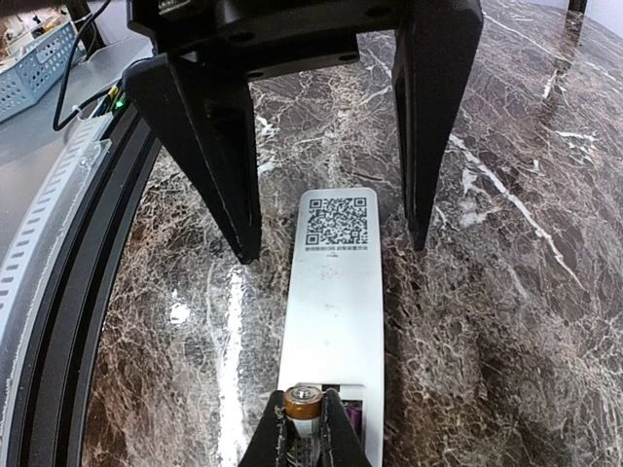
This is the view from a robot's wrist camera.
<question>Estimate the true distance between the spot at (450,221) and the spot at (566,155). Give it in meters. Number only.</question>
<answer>0.118</answer>
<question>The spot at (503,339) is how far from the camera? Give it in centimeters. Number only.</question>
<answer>11.8</answer>
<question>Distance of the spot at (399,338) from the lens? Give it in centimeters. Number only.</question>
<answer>12.7</answer>
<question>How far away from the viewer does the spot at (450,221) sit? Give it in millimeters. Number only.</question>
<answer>157</answer>
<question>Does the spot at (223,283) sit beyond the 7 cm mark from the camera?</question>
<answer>yes</answer>
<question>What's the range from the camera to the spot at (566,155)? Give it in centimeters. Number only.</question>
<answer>17.5</answer>
